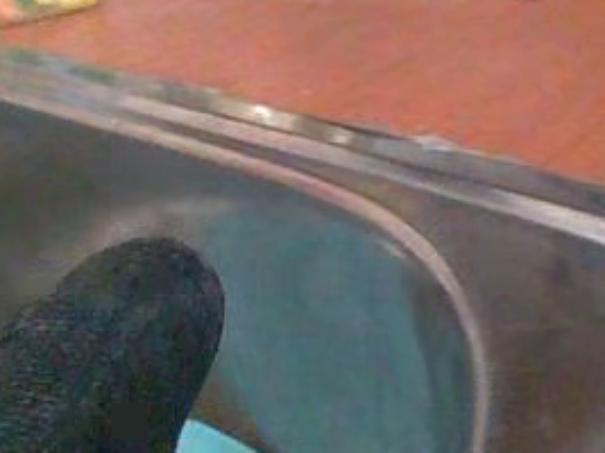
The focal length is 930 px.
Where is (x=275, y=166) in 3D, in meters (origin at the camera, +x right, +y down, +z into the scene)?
(-0.007, -0.017, 0.258)

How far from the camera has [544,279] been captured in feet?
0.63

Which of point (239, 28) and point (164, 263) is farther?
point (239, 28)

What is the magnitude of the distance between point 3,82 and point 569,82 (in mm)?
206

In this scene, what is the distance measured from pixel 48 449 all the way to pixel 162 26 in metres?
0.35

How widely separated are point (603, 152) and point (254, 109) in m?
0.11

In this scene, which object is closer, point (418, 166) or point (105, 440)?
point (105, 440)

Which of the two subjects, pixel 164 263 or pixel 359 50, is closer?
pixel 164 263

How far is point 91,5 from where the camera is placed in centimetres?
43.9

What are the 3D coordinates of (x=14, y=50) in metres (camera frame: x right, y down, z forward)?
(-0.114, -0.070, 0.380)

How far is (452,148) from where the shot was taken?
245mm

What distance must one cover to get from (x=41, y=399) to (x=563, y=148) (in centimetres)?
20.3

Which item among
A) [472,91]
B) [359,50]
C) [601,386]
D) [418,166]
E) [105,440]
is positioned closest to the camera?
[105,440]

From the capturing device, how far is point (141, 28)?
15.88 inches

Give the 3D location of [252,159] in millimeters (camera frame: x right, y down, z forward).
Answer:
(-14, -19, 265)

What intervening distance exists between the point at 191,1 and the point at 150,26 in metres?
0.03

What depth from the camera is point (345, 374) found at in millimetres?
257

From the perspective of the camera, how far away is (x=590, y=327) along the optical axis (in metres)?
0.18

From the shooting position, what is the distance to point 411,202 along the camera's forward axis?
229 mm

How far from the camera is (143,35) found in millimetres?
394

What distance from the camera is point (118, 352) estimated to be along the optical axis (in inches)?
3.08

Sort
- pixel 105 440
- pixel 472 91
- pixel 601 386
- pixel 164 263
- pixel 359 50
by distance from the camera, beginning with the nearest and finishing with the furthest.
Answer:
pixel 105 440 < pixel 164 263 < pixel 601 386 < pixel 472 91 < pixel 359 50

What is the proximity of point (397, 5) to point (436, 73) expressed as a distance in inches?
3.19
